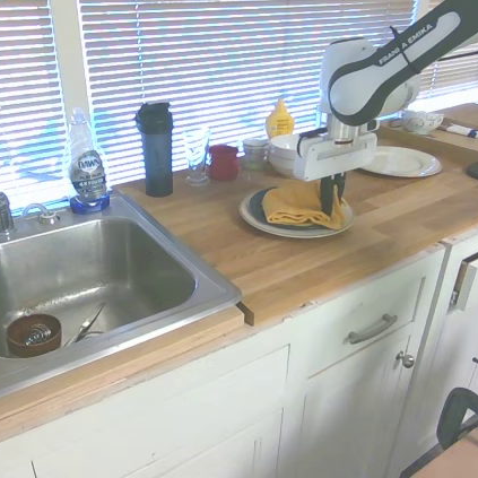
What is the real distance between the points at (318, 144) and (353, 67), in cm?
17.6
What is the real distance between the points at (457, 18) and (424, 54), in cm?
5.6
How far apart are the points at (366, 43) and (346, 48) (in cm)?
3.6
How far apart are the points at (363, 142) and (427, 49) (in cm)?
30.3
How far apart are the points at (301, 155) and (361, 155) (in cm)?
15.3
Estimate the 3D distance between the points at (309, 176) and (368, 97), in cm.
20.9
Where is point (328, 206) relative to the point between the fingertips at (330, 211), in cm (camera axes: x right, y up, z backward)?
-0.9, 1.2, 1.3
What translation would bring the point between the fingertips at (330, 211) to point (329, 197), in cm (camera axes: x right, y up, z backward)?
-1.2, 3.1, 2.8
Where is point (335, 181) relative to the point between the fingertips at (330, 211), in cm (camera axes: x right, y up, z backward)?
-0.4, 6.3, 4.1
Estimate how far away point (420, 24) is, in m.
0.621
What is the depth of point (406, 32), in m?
0.638
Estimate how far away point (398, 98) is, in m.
0.729
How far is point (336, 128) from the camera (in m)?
0.842
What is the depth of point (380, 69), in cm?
67.0
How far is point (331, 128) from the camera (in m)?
0.846
